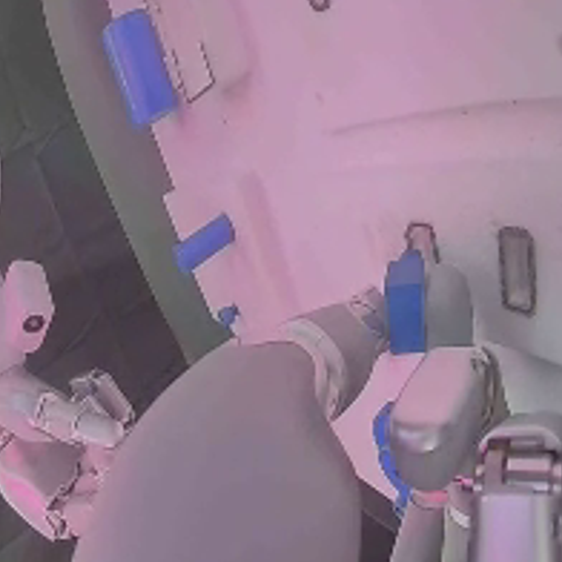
The spot at (503, 213) is how far from the camera? Report lengths in centimetres. Use a full sentence.
The estimated depth of the spot at (503, 213) from the camera is 10.0 centimetres.
How far does the spot at (465, 150) lie from the point of view of this shot? Report lengths in centimetres. Use a full sentence.
From where the picture was taken, the spot at (465, 150) is about 10.8 centimetres away.
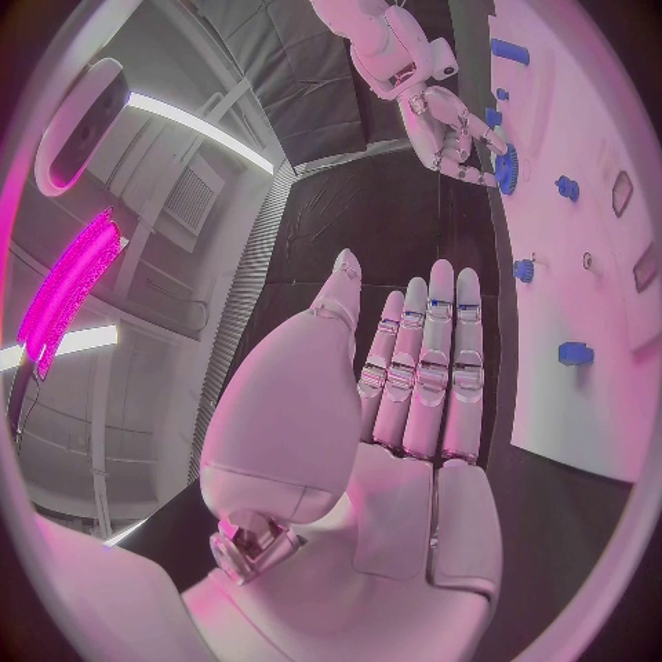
The spot at (240, 188) is how far from the camera? Report lengths in centimetres. Use a full sentence.
The estimated depth of the spot at (240, 188) from the camera is 172.1 centimetres.
How far does the spot at (239, 145) lie from the point of view of this shot? Report lengths in centimetres. Use a full sentence.
From where the picture was taken, the spot at (239, 145) is about 132.3 centimetres away.
